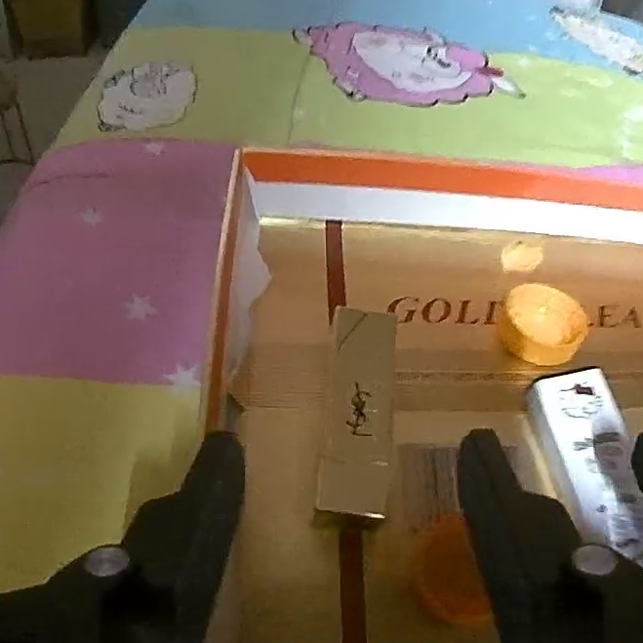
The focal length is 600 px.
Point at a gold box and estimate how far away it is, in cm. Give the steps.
Location: (358, 420)
Edge pixels: (326, 410), (393, 416)
Apparent span = sqrt((393 - 326)^2 + (416 - 410)^2) = 67 px
Physical span ≈ 1.7 cm
Depth = focal length * physical span / apparent span = 600 * 1.7 / 67 = 15.2 cm
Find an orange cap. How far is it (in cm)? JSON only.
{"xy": [543, 327], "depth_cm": 19.2}
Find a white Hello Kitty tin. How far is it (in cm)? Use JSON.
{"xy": [597, 459], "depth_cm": 15.7}
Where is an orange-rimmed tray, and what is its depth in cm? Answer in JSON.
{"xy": [558, 185], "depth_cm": 22.2}
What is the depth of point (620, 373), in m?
0.195
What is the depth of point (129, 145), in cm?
24.9
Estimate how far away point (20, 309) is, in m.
0.182
